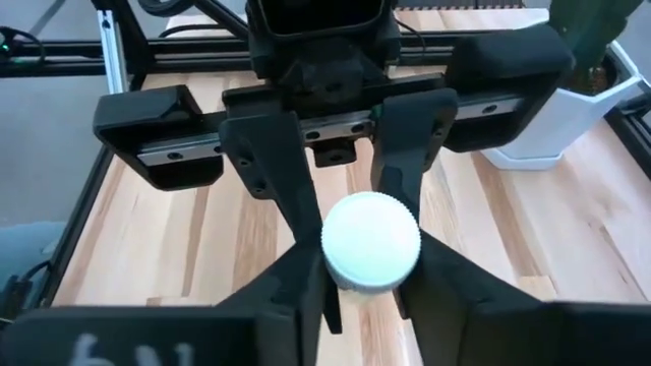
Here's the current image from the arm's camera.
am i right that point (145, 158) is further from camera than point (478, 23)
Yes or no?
no
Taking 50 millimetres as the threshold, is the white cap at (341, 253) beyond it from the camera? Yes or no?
yes
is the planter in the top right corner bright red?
No, it's white.
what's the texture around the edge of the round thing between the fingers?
Fine ridges
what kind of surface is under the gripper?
It's a light wooden tabletop made of joined strips.
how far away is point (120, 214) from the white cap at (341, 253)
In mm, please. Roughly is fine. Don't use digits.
three hundred ninety-two millimetres
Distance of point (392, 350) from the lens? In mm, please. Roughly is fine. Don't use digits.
three hundred fifteen millimetres
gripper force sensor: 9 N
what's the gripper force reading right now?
9 N
